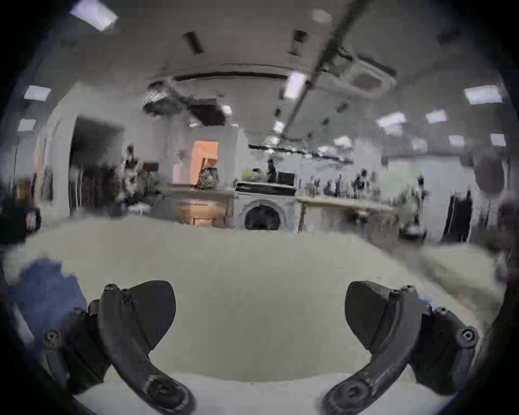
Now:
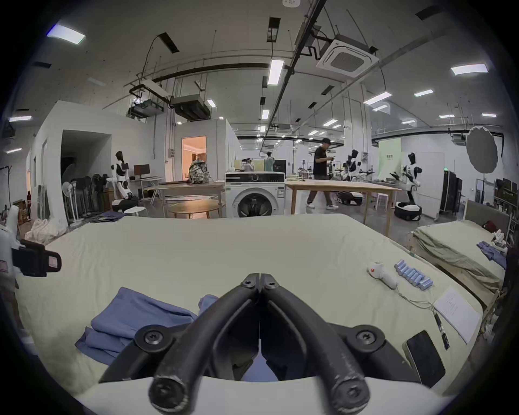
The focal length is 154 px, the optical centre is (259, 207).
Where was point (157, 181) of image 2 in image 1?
[164, 181]
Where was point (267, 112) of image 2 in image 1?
[280, 124]
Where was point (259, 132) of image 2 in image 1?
[270, 143]
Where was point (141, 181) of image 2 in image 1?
[148, 179]
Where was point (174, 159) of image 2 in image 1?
[184, 161]
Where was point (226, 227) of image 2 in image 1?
[234, 239]
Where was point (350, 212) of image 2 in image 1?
[356, 231]
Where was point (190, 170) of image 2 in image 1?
[201, 175]
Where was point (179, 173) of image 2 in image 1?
[187, 176]
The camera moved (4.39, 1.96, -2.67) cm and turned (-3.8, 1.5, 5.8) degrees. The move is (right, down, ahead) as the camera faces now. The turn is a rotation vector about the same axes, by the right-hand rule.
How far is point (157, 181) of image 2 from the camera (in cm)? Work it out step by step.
Same point in image 1: (164, 181)
Lens distortion: too large to triangulate
Estimated depth: about 509.3 cm
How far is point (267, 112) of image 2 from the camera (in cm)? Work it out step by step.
Same point in image 1: (280, 124)
Lens distortion: too large to triangulate
Estimated depth: about 615.7 cm
